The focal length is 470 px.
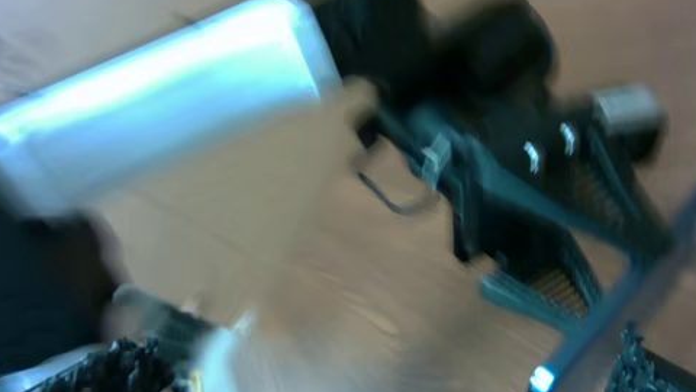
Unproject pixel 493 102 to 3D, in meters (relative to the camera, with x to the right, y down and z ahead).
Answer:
(0.093, -0.059, 0.291)

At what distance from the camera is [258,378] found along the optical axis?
77.6 cm

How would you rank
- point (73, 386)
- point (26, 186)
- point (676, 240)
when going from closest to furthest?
point (73, 386), point (676, 240), point (26, 186)

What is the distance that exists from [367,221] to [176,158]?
20.12 inches

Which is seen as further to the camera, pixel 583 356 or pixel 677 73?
pixel 677 73

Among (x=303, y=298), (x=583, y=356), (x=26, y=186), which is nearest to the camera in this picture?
(x=583, y=356)

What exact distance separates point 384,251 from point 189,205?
1.354ft

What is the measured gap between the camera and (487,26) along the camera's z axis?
28.5cm

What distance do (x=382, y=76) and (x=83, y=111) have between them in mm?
159

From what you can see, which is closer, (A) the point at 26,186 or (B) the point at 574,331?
(B) the point at 574,331

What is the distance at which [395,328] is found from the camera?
55.7 cm

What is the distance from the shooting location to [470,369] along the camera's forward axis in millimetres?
433

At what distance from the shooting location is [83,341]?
268 millimetres

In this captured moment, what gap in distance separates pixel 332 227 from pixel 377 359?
346mm

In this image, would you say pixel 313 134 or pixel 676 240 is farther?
pixel 313 134

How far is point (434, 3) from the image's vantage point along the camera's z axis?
0.88 meters

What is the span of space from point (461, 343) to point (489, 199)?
285mm

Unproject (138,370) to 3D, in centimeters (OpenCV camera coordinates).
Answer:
(-3.9, 3.3, 9.1)

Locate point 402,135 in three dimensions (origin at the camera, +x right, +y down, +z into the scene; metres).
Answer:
(0.035, -0.038, 0.294)

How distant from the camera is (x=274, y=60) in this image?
0.26 metres

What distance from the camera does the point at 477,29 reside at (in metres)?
0.28

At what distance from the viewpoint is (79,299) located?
26.5 cm

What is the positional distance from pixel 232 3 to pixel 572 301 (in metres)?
0.82
